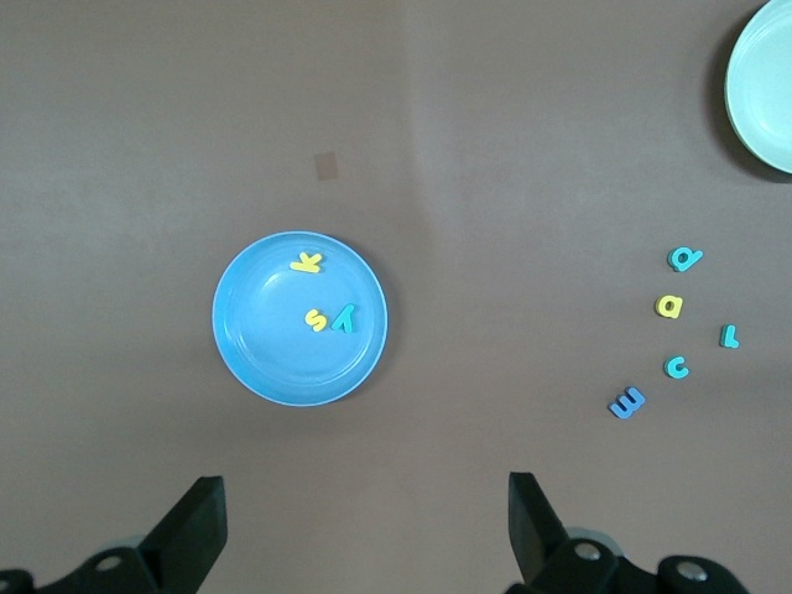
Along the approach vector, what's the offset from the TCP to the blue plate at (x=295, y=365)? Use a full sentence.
To be level with the blue plate at (x=295, y=365), the gripper must still advance 0.396 meters.
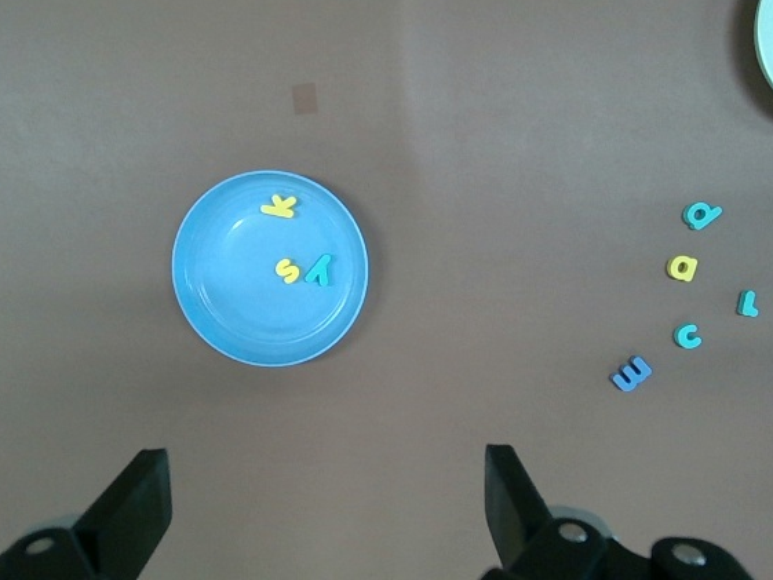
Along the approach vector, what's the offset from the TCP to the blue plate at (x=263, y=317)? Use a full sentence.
To be level with the blue plate at (x=263, y=317), the gripper must still advance 0.394 meters.
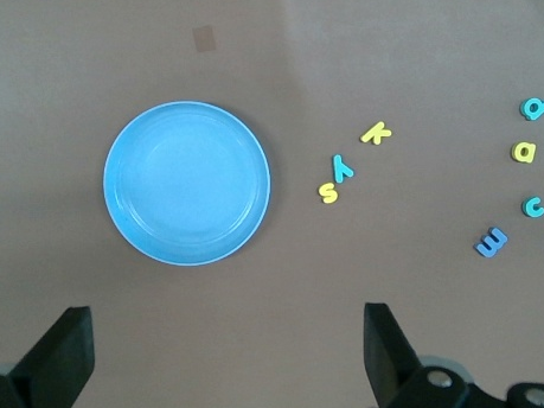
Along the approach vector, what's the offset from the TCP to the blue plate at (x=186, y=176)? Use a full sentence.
To be level with the blue plate at (x=186, y=176), the gripper must still advance 0.403 meters.
